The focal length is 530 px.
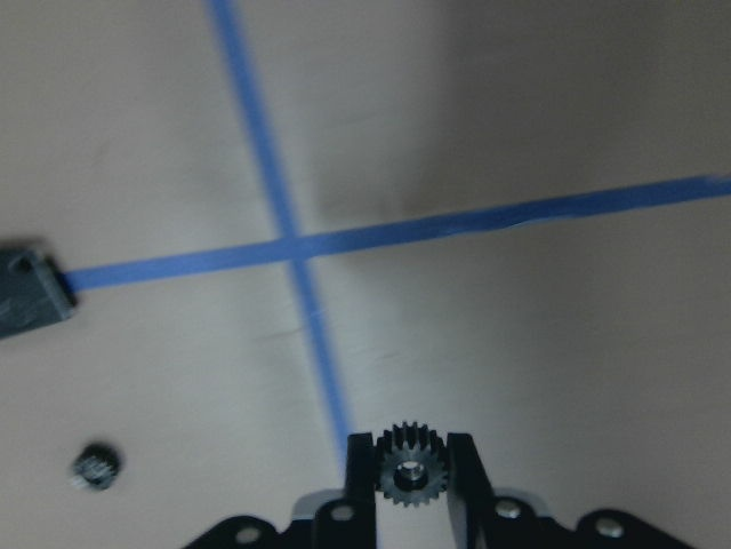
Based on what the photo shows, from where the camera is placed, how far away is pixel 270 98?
0.692 ft

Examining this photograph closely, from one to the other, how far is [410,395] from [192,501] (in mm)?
132

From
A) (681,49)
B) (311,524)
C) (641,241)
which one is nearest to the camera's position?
(311,524)

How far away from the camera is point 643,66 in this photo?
0.203m

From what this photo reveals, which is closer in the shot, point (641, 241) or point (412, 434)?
point (412, 434)

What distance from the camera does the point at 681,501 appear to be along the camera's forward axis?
27.1cm

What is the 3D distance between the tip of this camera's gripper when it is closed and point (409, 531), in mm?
145

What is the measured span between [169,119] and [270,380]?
0.408 ft

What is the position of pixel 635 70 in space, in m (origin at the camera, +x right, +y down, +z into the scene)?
(0.103, -0.079, 0.204)

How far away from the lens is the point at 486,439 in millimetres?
262

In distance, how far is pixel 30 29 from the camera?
0.672 feet

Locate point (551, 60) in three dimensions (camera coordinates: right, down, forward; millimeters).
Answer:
(70, -83, 203)

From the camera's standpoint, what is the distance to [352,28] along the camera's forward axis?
0.202m

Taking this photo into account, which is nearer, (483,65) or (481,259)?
(483,65)

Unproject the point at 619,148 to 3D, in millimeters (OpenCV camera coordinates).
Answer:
(101, -52, 213)

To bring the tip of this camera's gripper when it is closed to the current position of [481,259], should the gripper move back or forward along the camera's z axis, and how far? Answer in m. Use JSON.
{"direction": "forward", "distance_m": 0.070}

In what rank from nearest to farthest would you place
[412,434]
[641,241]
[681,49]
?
[412,434]
[681,49]
[641,241]

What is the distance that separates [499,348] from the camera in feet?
0.803

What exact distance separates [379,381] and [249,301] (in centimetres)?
7.2

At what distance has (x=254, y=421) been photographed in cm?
26.2

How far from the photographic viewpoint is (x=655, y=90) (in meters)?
0.206

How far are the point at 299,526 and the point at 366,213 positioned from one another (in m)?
0.137

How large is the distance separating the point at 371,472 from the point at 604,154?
15.9 cm

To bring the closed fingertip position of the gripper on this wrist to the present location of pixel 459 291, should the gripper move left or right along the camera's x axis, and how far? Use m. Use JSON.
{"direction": "right", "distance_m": 0.028}

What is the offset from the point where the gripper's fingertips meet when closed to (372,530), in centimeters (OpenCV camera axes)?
(-1.2, -0.6, -5.2)

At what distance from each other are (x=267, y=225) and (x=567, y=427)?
0.172 m

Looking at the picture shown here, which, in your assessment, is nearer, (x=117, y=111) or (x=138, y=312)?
(x=117, y=111)
